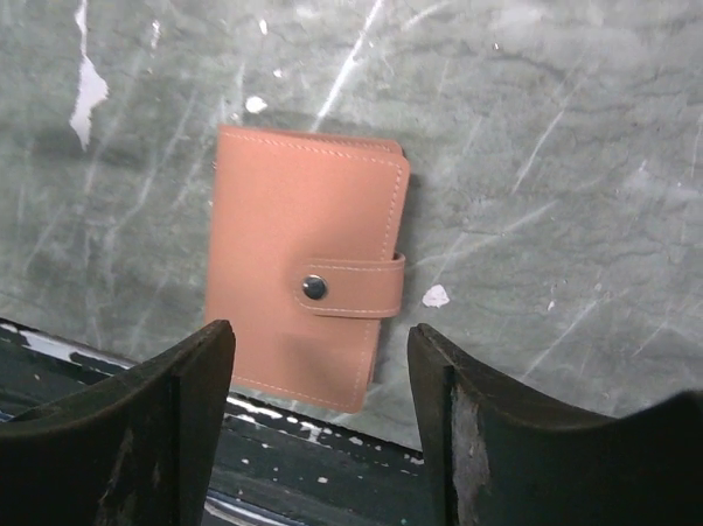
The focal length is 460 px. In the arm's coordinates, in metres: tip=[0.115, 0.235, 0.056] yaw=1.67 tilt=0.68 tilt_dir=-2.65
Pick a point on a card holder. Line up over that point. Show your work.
Card holder: pixel (307, 271)
Going straight down, the gripper lands at: (348, 306)
Gap right in the image ~ -0.016 m
Gap up in the image ~ 0.013 m
Image right, in the arm's axes = (cos(yaw), sin(yaw)) = (cos(1.67), sin(1.67)) = (-0.099, 0.995)
Image up, in the arm's axes = (-sin(yaw), cos(yaw)) = (-0.995, -0.099)
Move = gap right * image right + gap up * image up = -0.016 * (-0.099, 0.995) + 0.013 * (-0.995, -0.099) = (-0.011, -0.017) m
Goal = tip + move = (0.115, 0.235) + (-0.011, -0.017) = (0.104, 0.218) m
Length of the move = sqrt((-0.011)**2 + (-0.017)**2) = 0.02025 m
Lined up already (within 0.02 m)? 0.02025 >= 0.02, so no
